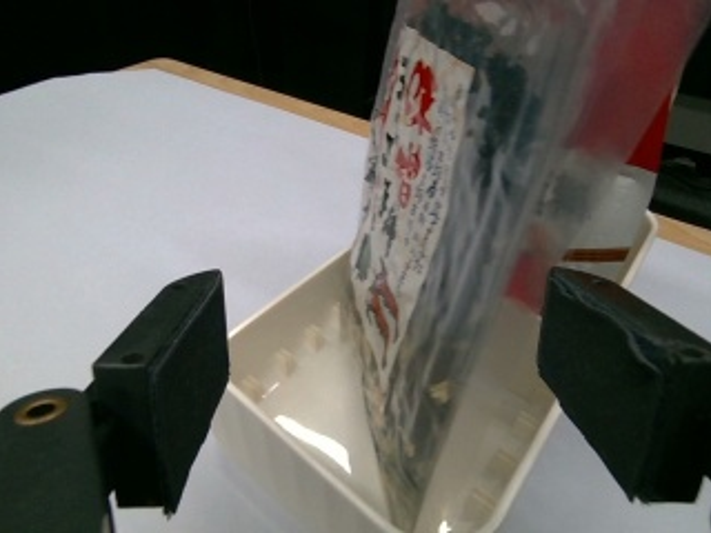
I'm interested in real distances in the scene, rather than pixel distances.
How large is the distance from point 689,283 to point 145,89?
615 mm

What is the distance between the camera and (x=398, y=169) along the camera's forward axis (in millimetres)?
187

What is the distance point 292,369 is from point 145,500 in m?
0.212

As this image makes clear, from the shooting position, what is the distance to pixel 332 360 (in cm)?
28.8

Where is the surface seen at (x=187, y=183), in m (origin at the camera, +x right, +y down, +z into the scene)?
(-0.156, -0.077, 0.442)

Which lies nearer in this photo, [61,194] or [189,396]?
[189,396]

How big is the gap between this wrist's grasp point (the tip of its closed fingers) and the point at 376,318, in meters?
0.091

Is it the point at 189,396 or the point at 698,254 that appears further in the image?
the point at 698,254

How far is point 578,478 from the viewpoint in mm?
253

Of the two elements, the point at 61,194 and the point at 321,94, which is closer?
the point at 61,194

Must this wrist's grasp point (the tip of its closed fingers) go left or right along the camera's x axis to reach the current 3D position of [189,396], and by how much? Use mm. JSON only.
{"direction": "left", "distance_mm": 32}

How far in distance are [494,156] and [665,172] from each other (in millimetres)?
2153

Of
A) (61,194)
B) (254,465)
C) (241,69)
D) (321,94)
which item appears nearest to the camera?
(254,465)

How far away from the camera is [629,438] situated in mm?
73

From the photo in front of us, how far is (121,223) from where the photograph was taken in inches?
15.33

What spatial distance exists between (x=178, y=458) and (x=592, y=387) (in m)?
0.068

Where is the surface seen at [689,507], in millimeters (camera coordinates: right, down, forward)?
(167, 120, 244)

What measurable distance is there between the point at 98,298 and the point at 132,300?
24 mm

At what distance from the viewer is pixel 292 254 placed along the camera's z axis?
0.371 meters

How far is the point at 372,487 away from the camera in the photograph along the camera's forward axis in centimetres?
23.2

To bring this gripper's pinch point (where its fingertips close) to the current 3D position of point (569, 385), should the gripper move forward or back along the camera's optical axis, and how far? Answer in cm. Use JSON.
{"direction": "back", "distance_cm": 2.4}

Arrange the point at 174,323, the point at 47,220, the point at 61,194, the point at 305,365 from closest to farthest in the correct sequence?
the point at 174,323, the point at 305,365, the point at 47,220, the point at 61,194

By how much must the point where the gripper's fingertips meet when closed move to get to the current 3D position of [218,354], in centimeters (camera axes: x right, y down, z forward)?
(-3.1, 0.8, -2.2)

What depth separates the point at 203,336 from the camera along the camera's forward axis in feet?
0.272

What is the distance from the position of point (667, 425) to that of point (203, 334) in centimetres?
7.2

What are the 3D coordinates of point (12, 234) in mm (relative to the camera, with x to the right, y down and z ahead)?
(-272, -26, 371)

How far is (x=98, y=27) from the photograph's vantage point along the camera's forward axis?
1.156m
